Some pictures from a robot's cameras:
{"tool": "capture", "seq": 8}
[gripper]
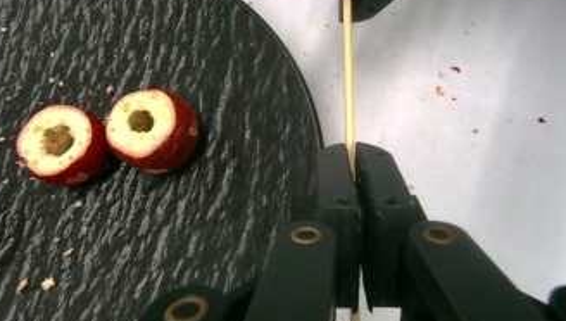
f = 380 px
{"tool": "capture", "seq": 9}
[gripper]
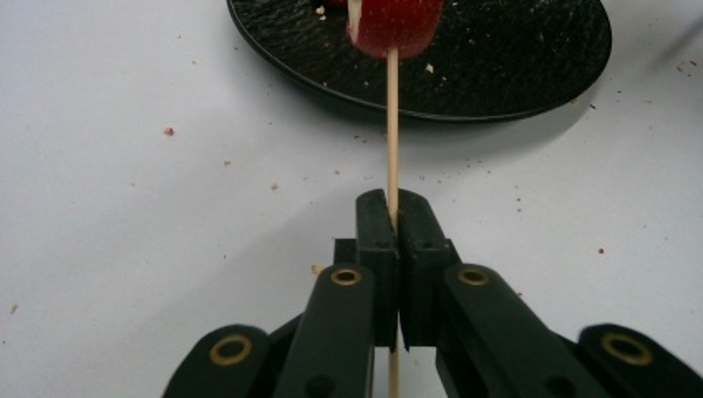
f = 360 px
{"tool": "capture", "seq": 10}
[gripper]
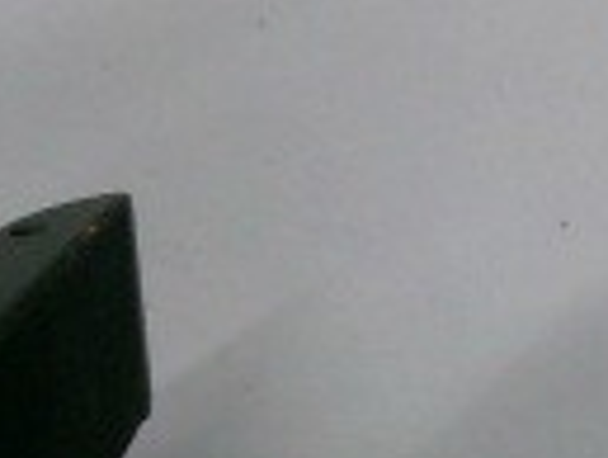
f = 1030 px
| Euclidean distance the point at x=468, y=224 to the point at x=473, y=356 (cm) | 2 |
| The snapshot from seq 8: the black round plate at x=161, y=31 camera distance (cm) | 16 |
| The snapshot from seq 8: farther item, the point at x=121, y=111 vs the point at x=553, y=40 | point at x=553, y=40 |
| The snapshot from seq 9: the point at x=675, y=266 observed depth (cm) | 14 |
